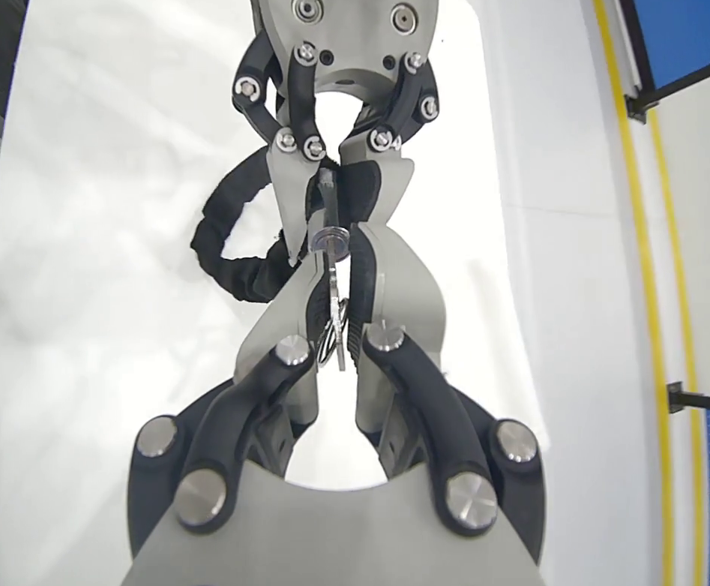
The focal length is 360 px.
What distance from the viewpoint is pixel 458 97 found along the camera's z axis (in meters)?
0.514

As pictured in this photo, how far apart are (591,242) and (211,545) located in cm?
190.8

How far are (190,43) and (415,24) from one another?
0.357 m

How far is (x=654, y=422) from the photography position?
1.704 meters

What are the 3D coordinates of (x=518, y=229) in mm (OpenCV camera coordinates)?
(644, -250, 1417)

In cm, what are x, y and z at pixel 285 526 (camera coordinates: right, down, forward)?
(-1.1, 3.7, 5.9)

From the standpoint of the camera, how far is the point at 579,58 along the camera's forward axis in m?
1.691

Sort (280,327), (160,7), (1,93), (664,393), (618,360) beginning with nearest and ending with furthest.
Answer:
(280,327) → (160,7) → (1,93) → (618,360) → (664,393)

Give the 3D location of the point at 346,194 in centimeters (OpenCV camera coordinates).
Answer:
(-0.6, -4.2, 15.3)

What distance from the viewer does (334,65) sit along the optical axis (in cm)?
12.9

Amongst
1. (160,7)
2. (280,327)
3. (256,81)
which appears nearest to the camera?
(280,327)

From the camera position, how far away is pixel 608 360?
5.201 feet

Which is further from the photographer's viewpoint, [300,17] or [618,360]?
[618,360]

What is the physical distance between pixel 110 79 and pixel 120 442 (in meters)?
0.356

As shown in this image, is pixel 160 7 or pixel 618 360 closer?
pixel 160 7

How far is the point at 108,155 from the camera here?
32.9 centimetres

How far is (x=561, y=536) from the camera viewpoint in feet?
4.616

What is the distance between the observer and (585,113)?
5.463ft

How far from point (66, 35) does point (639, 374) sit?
221.1 centimetres

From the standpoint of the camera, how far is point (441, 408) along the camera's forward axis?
0.075 metres

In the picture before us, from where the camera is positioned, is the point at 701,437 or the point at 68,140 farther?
the point at 701,437

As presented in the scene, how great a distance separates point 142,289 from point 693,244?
2530mm

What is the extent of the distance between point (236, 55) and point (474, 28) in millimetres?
409
